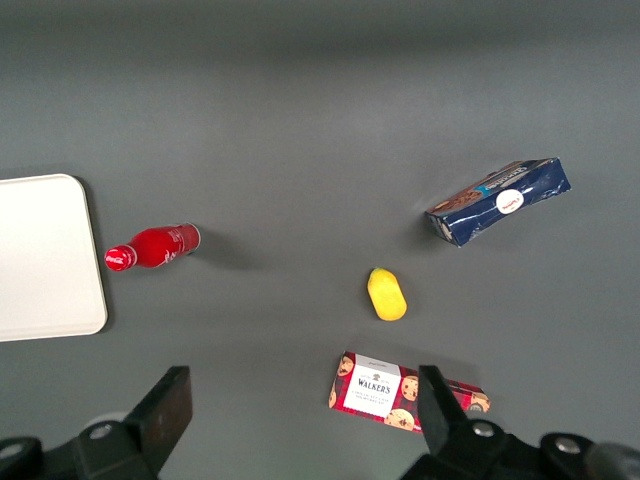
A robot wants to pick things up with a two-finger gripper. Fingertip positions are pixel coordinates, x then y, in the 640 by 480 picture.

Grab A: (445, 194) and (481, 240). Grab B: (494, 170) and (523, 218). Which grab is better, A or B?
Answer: B

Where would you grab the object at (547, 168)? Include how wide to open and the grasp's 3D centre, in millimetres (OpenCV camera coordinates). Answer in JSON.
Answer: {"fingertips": [[475, 178], [509, 227]], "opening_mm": 78, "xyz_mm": [216, -48, 494]}

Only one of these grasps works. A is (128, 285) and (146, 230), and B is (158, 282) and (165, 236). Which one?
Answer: A

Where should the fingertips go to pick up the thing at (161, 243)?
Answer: [[126, 283], [138, 229]]

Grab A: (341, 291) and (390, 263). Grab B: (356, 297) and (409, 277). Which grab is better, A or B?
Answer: B

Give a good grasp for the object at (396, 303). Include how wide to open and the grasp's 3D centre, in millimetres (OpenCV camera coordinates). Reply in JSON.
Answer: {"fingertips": [[365, 301], [405, 285]], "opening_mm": 64, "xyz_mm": [92, 79, 584]}

